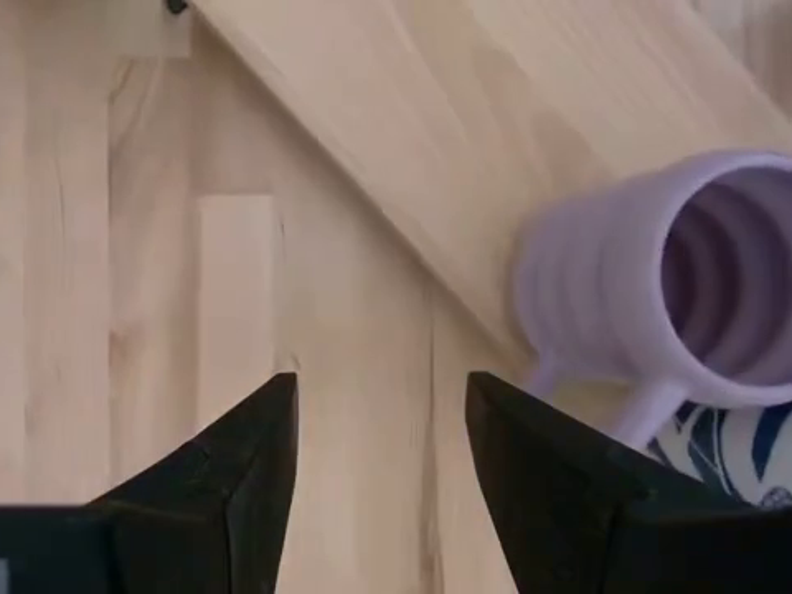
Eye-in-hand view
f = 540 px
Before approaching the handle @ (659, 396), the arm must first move 9.4 centimeters right and 3.4 centimeters down.
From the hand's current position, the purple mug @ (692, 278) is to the right.
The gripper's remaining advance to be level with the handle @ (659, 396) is 5.5 centimeters.
